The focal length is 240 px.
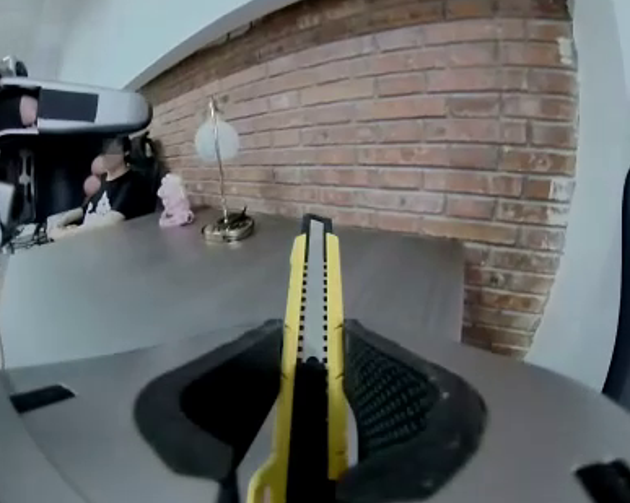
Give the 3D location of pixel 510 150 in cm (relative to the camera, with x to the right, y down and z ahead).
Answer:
(43.4, -20.3, 42.3)

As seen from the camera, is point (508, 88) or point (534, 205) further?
point (534, 205)

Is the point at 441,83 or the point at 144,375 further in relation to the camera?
the point at 441,83

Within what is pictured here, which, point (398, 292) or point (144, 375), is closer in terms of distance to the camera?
point (144, 375)

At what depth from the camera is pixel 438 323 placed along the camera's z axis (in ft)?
1.085

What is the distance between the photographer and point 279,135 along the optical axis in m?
0.717

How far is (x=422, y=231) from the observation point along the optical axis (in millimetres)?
605

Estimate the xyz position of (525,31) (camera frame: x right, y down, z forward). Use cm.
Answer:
(45.7, -44.0, 29.0)

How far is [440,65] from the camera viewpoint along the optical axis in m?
0.418

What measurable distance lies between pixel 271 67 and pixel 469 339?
3.347 feet

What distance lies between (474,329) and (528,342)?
0.161 m

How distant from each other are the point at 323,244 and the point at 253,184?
0.784 metres

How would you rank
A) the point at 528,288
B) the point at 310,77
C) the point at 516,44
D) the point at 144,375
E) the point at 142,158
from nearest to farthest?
the point at 144,375
the point at 516,44
the point at 528,288
the point at 310,77
the point at 142,158

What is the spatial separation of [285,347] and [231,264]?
45.1cm

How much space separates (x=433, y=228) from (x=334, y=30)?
0.598m

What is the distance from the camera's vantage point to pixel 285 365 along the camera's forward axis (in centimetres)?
11.2

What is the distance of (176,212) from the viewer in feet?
2.756

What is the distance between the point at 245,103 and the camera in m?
0.737

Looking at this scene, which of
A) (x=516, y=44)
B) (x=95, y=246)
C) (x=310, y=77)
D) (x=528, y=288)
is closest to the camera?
(x=516, y=44)

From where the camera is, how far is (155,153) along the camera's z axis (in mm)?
1151

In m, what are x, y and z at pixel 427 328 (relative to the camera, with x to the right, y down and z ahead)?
(0.152, 0.109, 0.325)

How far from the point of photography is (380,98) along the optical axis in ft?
1.709

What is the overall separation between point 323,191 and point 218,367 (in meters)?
0.677
